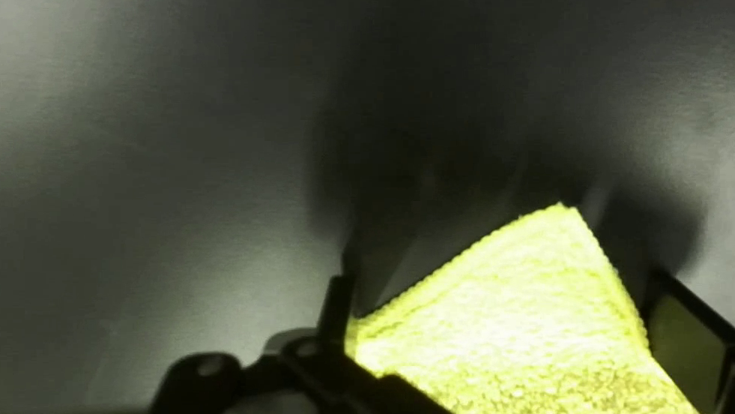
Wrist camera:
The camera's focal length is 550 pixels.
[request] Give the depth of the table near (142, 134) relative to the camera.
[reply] 157 millimeters
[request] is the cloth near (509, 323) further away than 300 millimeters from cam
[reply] Nope
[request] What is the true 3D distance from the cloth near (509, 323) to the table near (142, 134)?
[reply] 116 millimeters
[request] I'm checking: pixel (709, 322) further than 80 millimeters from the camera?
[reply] Yep
